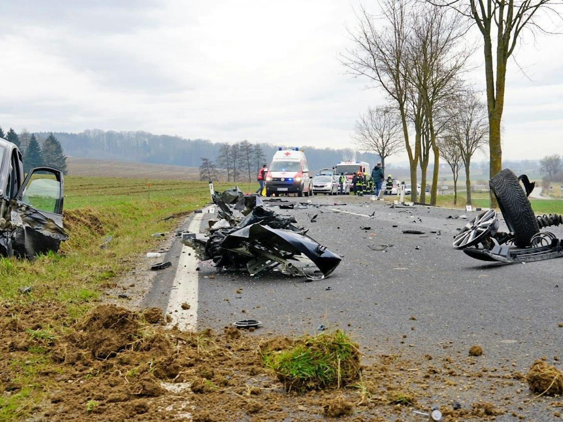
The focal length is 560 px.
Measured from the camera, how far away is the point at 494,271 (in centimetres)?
609

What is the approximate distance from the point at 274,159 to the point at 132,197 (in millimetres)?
8260

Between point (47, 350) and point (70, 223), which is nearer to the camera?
point (47, 350)

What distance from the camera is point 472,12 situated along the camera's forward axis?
19.3 m

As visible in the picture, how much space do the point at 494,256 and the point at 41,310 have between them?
4.84 m

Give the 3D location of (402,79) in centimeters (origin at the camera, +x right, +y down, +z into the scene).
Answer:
(683, -744, 3155)

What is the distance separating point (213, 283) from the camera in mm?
6083

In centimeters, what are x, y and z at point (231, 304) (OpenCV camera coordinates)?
(-45, 84, 501)

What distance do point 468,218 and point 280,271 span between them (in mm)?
8758

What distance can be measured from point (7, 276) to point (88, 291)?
3.33 ft

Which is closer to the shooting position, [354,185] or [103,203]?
[103,203]

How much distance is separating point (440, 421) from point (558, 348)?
1366 mm

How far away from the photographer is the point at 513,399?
8.65 feet

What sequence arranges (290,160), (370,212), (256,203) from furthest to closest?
(290,160)
(370,212)
(256,203)

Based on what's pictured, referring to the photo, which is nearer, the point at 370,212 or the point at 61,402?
the point at 61,402

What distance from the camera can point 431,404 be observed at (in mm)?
2606

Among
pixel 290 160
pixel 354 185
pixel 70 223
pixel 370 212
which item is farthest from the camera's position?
pixel 354 185

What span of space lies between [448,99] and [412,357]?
30.1 metres

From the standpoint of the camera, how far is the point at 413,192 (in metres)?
30.5

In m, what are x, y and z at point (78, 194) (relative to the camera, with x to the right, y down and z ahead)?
(-13.56, -1.07, 37.13)

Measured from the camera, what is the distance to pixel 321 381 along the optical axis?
2.90 metres

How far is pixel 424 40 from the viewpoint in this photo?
28891mm

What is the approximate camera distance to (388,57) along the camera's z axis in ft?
102
